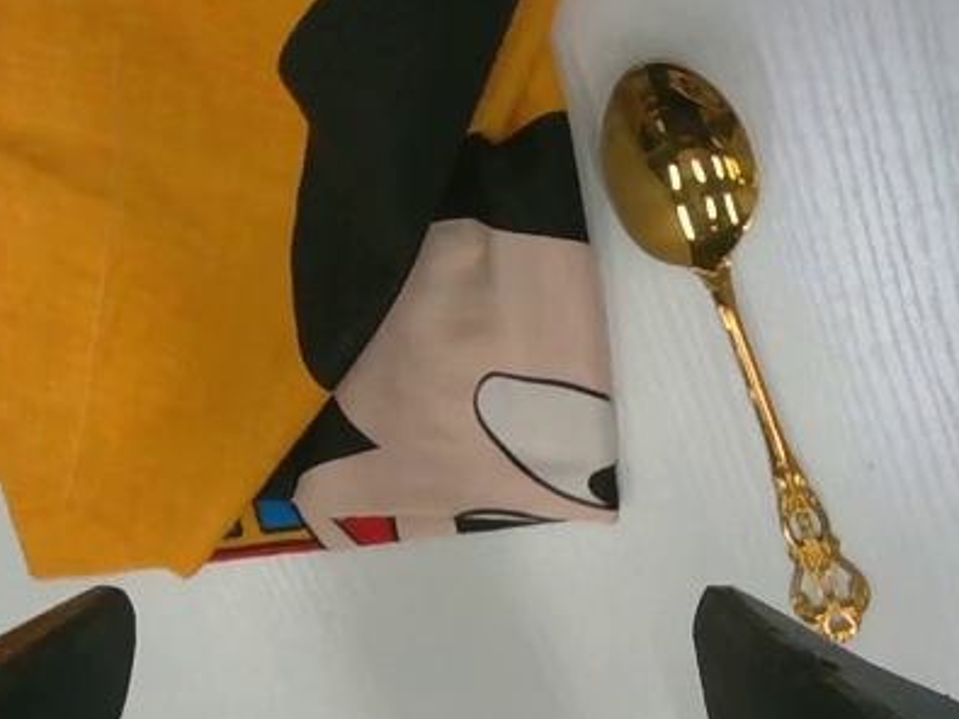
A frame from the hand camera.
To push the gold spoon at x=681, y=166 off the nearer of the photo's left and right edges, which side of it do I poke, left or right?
left
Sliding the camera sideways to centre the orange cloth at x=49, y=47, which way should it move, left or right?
left
